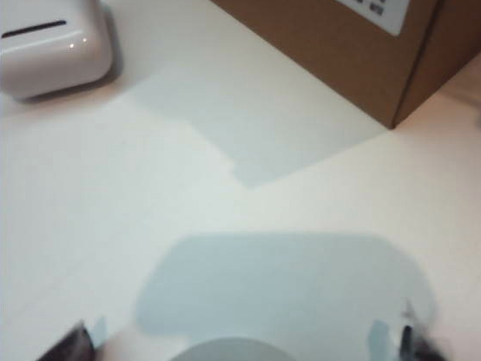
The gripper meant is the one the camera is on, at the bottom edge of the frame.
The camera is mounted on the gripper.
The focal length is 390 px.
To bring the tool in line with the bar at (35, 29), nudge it left.
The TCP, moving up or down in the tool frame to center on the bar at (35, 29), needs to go 6.2 centimeters up.
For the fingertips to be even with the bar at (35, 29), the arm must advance 7.1 centimeters.
